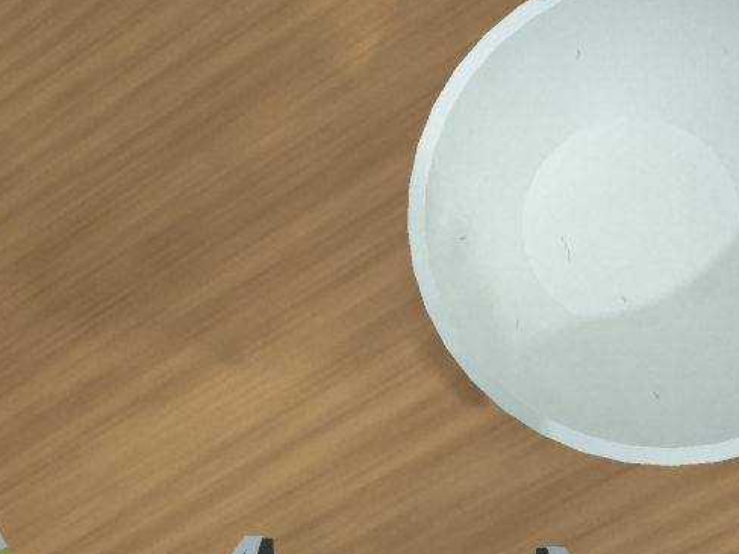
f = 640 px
The point at x=470, y=424 has a depth from the camera of fourteen centimetres.
The camera's distance to the point at x=642, y=162 comes out to thirteen centimetres.
The bowl near x=662, y=211 lies at roughly thirteen centimetres from the camera.
The depth gap between the point at x=724, y=252 and the farther point at x=129, y=385 is three centimetres.
The distance separating the point at x=129, y=385 and the bowl near x=662, y=211 is roughly thirteen centimetres.
In this image, the depth of the point at x=296, y=111 is roughly fifteen centimetres.
From where the picture was taken, the point at x=380, y=289 is about fifteen centimetres away.
Taking depth into account, the point at x=380, y=289 and the point at x=642, y=162 are six centimetres apart.
